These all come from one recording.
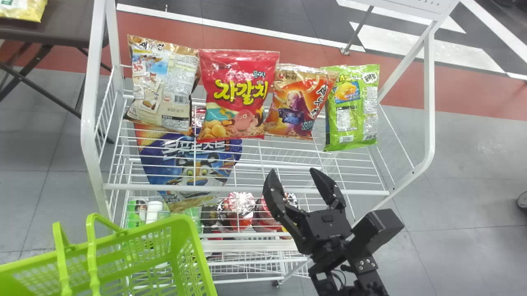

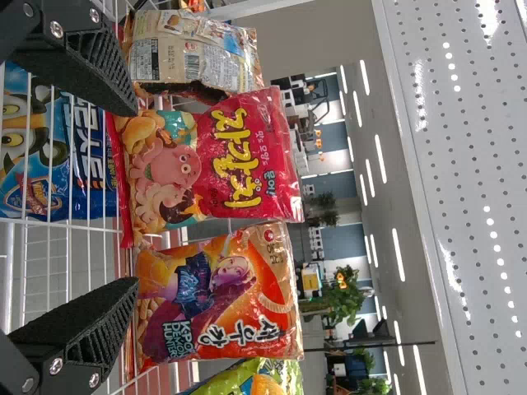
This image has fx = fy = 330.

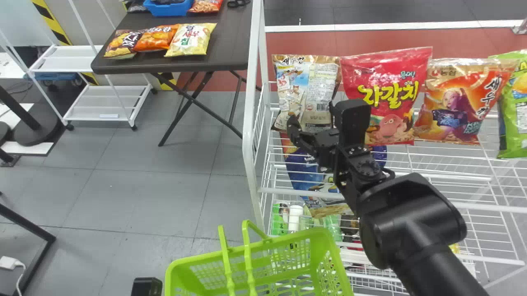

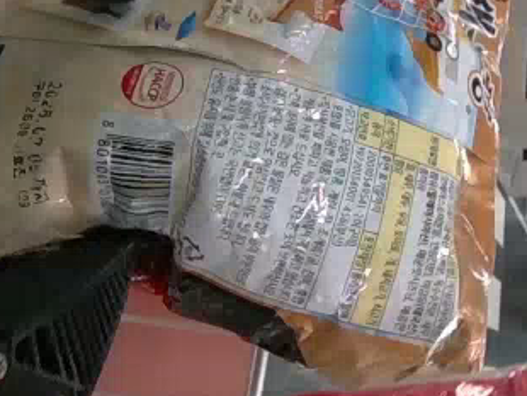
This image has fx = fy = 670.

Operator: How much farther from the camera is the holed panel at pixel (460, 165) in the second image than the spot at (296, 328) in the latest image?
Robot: 23.1 cm
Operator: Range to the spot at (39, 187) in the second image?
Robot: approx. 38.9 cm
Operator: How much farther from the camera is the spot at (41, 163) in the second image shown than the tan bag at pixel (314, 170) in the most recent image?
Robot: 23.6 cm
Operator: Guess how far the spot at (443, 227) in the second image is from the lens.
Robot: approx. 37.9 cm
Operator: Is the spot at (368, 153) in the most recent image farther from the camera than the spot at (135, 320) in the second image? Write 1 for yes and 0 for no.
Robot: 0
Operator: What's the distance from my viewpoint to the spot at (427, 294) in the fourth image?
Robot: approx. 15.6 cm
